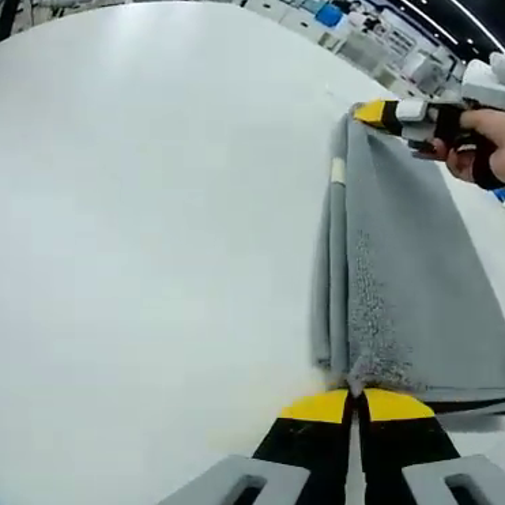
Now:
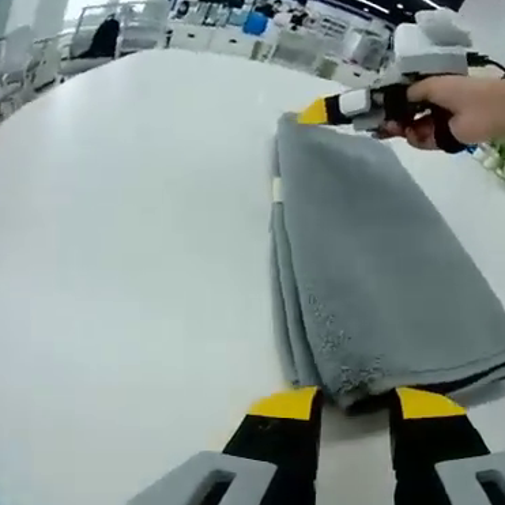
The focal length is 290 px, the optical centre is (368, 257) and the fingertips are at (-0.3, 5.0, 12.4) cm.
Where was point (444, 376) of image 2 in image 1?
[454, 395]
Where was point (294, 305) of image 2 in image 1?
[341, 282]
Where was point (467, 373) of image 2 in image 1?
[474, 398]
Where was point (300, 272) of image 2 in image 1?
[354, 253]
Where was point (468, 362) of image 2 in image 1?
[478, 388]
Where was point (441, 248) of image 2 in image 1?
[470, 277]
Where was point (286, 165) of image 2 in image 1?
[353, 150]
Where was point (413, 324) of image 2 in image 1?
[445, 334]
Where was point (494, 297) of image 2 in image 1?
out of view
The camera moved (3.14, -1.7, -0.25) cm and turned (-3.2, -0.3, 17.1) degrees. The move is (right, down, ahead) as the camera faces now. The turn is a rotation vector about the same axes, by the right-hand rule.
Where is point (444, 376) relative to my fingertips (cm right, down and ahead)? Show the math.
In image 1: (454, 395)
Lens distortion: too large to triangulate
Depth by eye ≈ 14.7 cm
Right of the camera ≈ 4.2 cm
Down from the camera ≈ 6.6 cm
Offset = (right, down, depth) - fingertips = (4.2, 6.6, 14.7) - (-0.3, 5.0, 12.4) = (4.5, 1.6, 2.3) cm
If I closed now, would that point be between the fingertips? no
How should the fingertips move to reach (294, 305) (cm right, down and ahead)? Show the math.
In image 1: (341, 282)
Lens distortion: small
Corrected for the turn = (341, 282) rotated by (3.2, 0.3, -17.1) degrees = (349, 273)
Parallax in x = 349 - 294 = 55 px
Pixels from centre = 349 - 368 = -19 px
Depth = (focal length · move right - pixels from centre · move ahead) / parallax = (290 · 3.14 - (-19) · (-0.25)) / 55 = (910.6 - 4.75) / 55 = 905.85 / 55 = 16.5 cm
Right of the camera = (x - centre x) · depth / focal length = (294 - 368) · 16.5 / 290 = -4.2 cm
Down from the camera = (y - centre y) · depth / focal length = (305 - 257) · 16.5 / 290 = 2.7 cm
Offset = (right, down, depth) - fingertips = (-4.2, 2.7, 16.5) - (-0.3, 5.0, 12.4) = (-3.9, -2.3, 4.1) cm
If I closed now, would that point be between the fingertips? no
